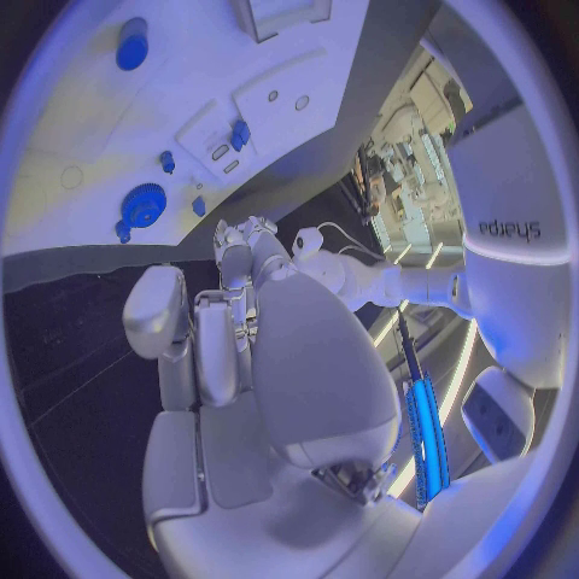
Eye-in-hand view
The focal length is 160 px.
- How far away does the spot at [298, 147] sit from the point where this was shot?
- 0.273 m
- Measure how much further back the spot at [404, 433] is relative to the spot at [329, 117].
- 1.530 m
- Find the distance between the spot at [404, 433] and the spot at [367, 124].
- 3.103 m
